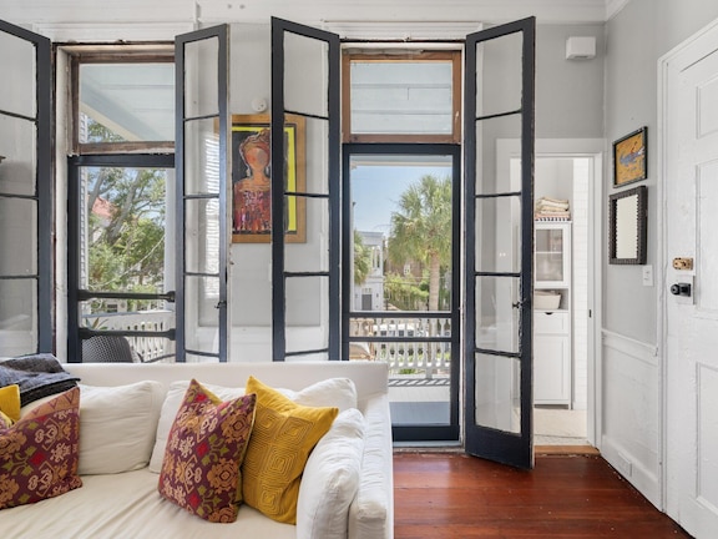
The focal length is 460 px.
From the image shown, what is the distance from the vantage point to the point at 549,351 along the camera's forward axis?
3980mm

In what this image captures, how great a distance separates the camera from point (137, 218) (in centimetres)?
324

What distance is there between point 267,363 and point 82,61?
8.49 ft

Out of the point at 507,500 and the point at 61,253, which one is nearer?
the point at 507,500

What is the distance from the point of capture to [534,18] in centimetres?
268

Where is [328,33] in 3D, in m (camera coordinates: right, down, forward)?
(-0.18, -1.43, 2.78)

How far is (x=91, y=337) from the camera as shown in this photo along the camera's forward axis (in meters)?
3.28

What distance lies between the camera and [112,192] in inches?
128

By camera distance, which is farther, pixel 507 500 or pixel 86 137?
pixel 86 137

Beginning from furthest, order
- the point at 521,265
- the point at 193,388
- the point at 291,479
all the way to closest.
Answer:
the point at 521,265, the point at 193,388, the point at 291,479

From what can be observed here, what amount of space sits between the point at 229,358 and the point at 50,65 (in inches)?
82.8

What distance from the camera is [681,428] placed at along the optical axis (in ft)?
7.28

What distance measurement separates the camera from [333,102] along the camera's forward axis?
2832 mm

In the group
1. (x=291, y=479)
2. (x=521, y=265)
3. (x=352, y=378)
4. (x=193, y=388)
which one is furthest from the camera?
(x=521, y=265)

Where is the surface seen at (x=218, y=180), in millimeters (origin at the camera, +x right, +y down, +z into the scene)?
(-861, -548, 2844)

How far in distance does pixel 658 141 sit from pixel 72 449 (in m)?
3.05

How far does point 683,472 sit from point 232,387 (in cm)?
221

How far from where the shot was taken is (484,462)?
2.88 metres

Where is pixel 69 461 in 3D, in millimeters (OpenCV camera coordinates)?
(-1074, 710, 1728)

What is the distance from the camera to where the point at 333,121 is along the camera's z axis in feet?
9.34

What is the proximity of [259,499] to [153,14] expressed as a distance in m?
3.07

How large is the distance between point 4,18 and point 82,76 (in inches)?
23.2
